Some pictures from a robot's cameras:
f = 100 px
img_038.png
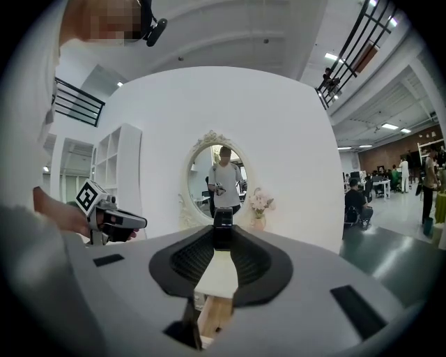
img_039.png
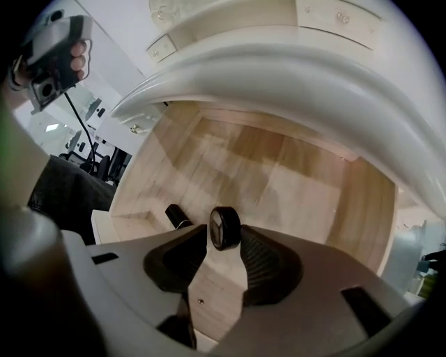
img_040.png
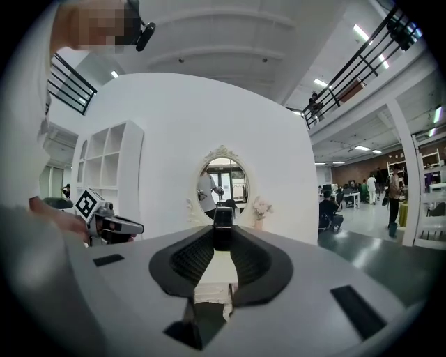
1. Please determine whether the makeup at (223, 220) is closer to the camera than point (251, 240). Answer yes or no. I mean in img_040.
No
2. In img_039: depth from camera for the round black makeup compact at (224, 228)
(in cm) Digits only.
9.5
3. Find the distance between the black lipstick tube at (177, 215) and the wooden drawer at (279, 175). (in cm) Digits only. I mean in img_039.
15.1
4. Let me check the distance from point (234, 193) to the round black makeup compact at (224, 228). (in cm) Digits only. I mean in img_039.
5.3
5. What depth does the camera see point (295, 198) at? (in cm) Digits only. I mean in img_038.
62.3
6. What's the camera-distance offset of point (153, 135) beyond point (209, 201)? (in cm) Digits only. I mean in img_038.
12.7
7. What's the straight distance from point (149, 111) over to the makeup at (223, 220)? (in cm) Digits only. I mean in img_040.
145.7
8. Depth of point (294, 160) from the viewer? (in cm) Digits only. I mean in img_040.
92.1
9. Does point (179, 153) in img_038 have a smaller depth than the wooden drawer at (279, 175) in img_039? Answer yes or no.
No
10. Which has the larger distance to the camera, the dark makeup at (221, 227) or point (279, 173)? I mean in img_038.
point (279, 173)
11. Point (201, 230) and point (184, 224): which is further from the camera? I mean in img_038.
point (184, 224)
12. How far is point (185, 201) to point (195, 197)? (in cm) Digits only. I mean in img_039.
2.0
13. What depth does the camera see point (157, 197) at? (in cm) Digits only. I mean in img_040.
87.1
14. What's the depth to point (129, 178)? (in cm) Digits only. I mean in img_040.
78.2
